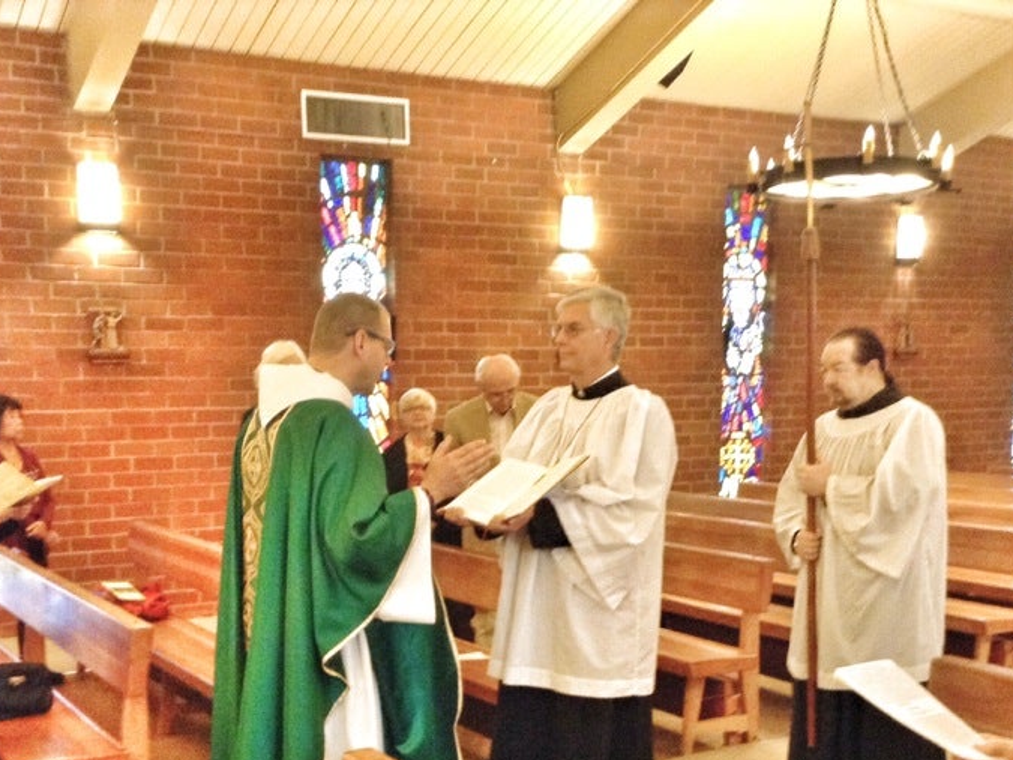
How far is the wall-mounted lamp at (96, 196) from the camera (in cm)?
701.2
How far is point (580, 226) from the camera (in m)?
8.492
